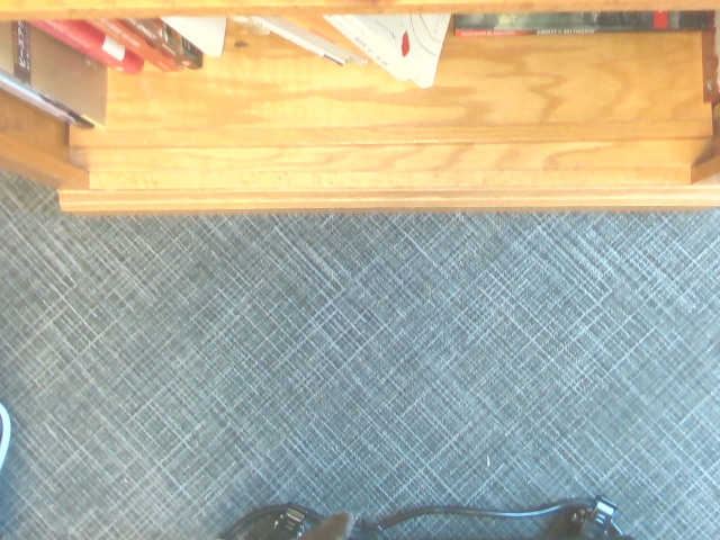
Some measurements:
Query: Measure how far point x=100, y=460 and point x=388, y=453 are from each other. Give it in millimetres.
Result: 440 millimetres
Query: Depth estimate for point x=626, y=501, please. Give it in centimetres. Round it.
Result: 101 centimetres
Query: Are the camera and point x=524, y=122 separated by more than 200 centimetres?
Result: nope
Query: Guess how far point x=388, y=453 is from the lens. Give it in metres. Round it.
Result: 1.04 metres
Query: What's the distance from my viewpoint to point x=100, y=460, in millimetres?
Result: 1052 millimetres
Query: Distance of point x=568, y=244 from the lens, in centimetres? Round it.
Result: 103 centimetres
